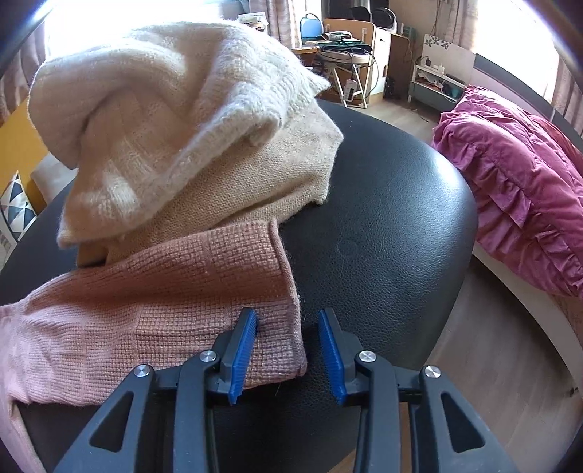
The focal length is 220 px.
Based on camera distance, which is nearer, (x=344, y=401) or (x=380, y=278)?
(x=344, y=401)

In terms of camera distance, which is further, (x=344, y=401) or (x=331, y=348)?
(x=331, y=348)

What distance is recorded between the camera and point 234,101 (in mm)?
110

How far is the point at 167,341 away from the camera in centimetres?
11.0

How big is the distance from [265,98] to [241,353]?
147 mm

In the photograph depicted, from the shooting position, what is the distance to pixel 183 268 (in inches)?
4.70

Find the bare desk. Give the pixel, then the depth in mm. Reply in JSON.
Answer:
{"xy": [383, 226], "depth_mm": 159}

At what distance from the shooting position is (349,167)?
0.195m

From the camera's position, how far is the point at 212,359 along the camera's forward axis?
0.073 m

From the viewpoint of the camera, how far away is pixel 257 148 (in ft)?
0.483

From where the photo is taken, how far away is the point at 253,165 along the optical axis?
0.481 feet

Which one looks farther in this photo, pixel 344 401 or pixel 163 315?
pixel 163 315

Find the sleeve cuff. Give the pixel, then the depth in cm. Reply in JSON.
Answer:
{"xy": [281, 328], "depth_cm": 11.8}

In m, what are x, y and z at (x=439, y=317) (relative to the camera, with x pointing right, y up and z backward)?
(0.105, -0.042, -0.124)

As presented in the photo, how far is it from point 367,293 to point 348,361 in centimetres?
6.7

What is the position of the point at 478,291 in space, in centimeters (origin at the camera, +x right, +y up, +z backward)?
(78.8, -14.4, -66.6)

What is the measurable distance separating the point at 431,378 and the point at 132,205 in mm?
176

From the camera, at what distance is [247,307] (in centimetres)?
12.6

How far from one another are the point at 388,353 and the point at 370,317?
0.025 m
